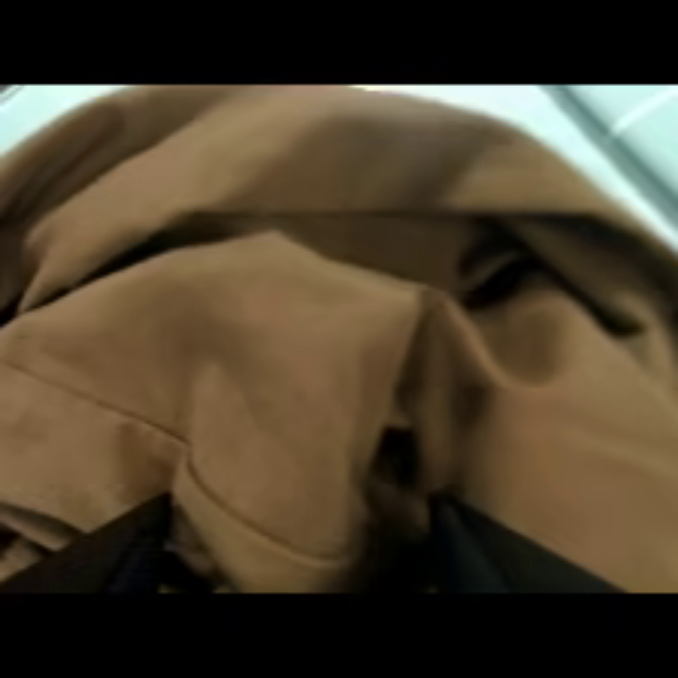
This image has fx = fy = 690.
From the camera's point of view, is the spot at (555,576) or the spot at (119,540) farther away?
spot at (119,540)
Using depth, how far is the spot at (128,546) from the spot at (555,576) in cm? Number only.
9.4
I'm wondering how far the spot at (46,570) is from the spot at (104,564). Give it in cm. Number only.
1.3
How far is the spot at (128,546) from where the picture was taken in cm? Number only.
16.2
